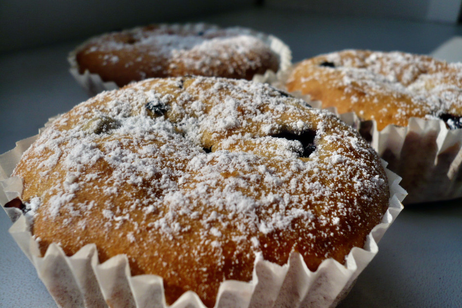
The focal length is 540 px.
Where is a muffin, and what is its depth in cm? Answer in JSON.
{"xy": [176, 54], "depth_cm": 16.2}
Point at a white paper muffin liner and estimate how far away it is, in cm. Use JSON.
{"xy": [100, 86], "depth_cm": 15.9}
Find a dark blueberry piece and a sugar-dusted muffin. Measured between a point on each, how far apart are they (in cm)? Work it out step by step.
Dark blueberry piece: at (302, 139), depth ~ 11.2 cm
Sugar-dusted muffin: at (202, 182), depth ~ 10.0 cm
Offset across the image ~ 2.2 cm
Depth offset = 11.2 - 10.0 = 1.2 cm
Straight-line distance = sqrt(offset across the image**2 + depth offset**2) = sqrt(2.2**2 + 1.2**2) = 2.5 cm
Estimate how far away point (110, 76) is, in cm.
15.8
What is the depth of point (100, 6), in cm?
20.2
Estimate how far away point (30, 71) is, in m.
0.177
